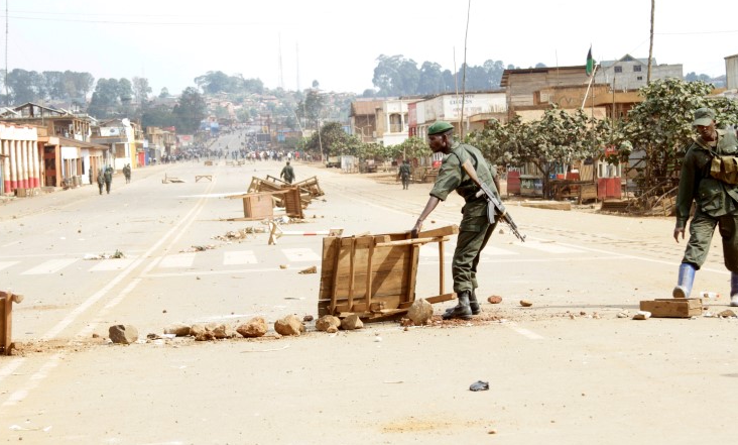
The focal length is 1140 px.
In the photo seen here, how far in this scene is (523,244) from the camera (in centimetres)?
2100

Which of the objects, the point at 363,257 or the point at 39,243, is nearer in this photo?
the point at 363,257

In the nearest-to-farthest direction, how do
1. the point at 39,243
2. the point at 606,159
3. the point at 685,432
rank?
the point at 685,432
the point at 39,243
the point at 606,159

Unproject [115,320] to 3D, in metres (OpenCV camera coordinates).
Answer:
(-2.67, 1.03, 11.92)

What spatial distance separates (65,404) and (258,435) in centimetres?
176

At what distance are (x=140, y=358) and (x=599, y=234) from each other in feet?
54.2

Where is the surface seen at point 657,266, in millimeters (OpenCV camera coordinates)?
(4040, 621, 15938)

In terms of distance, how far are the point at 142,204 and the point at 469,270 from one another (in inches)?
1646

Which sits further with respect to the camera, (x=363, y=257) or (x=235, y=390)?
(x=363, y=257)

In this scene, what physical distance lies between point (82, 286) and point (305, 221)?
16755mm

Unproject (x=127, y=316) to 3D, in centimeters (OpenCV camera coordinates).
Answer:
(-261, 101, 1223)

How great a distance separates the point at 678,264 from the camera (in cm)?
1625

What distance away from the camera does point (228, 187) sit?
7116 cm

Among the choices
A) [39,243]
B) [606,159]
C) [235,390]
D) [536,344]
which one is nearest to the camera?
[235,390]

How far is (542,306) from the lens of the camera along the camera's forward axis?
38.1 ft

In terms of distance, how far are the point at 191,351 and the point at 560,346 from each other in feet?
9.92

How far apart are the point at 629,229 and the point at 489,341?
56.2ft

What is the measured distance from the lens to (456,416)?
21.5 feet

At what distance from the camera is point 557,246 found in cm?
2054

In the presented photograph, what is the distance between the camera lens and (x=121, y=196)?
63.3m

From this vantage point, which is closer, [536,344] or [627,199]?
[536,344]

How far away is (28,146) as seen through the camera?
254 ft

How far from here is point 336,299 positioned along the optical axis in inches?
407
